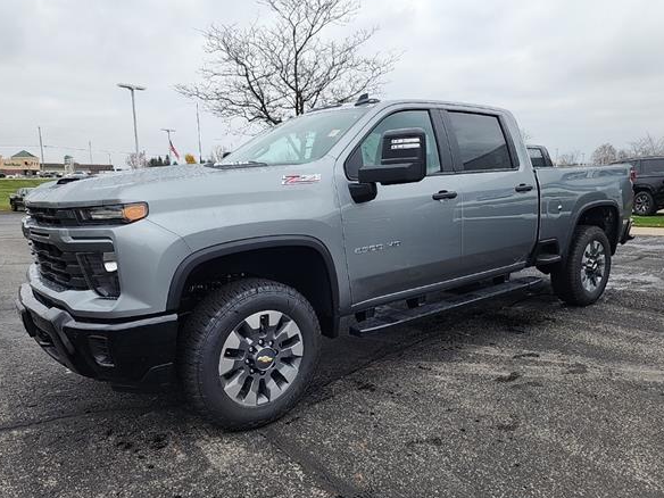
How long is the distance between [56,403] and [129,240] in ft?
5.45

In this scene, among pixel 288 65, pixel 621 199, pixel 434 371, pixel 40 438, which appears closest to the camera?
pixel 40 438

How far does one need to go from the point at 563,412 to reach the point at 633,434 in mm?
380

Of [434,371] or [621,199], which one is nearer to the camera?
[434,371]

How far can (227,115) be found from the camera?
55.0 feet

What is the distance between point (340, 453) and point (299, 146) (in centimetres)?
209

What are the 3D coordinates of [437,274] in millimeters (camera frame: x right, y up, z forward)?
(783, -190, 3904)

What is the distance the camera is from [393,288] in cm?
363

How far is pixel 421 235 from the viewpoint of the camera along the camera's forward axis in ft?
12.0

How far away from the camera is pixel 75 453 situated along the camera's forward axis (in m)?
2.79

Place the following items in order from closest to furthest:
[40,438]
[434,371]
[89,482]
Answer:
[89,482], [40,438], [434,371]

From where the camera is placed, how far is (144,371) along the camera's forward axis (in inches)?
104

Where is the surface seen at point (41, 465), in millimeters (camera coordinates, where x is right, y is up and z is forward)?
(-1488, -1110, 2672)

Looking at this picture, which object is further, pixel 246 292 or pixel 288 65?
pixel 288 65

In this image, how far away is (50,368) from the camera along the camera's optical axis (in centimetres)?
409

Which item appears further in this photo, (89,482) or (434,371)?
(434,371)

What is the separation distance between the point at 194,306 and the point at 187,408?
764 millimetres

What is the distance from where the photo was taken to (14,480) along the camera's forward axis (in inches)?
100.0

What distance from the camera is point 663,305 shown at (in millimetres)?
5509

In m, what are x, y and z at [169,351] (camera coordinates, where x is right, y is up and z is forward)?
(-0.83, -0.53, 2.68)

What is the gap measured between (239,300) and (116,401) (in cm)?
132

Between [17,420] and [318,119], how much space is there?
2.87 meters

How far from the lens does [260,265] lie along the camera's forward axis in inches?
128
